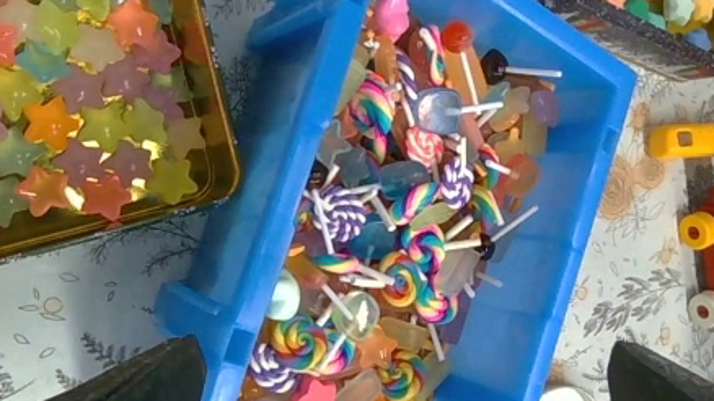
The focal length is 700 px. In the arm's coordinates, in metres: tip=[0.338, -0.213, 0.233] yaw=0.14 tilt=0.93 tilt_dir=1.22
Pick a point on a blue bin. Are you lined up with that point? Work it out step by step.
Blue bin: at (260, 206)
Spot straight below the gripper: (223, 294)
Offset right in the image ≈ 0.022 m
Offset up in the image ≈ 0.031 m
Image right, in the arm's axes = (cos(yaw), sin(yaw)) = (cos(0.14), sin(0.14)) = (0.990, 0.140)
Image up, in the arm's axes = (-sin(yaw), cos(yaw)) = (-0.140, 0.990)
Move = offset right × image right + offset up × image up = 0.022 × (0.990, 0.140) + 0.031 × (-0.140, 0.990) = (0.017, 0.034) m
Goal = tip + move = (0.338, -0.213) + (0.017, 0.034) = (0.355, -0.179) m
Distance to move = √(0.017² + 0.034²) = 0.038 m
Lined up (within 0.02 m)? 0.038 ≥ 0.02, so no
